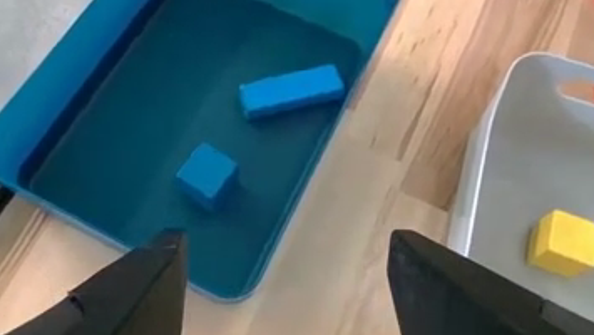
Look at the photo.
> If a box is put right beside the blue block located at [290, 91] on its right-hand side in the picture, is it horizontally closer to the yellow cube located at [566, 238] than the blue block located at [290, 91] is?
yes
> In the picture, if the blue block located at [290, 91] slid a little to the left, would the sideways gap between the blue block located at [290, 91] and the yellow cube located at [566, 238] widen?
yes
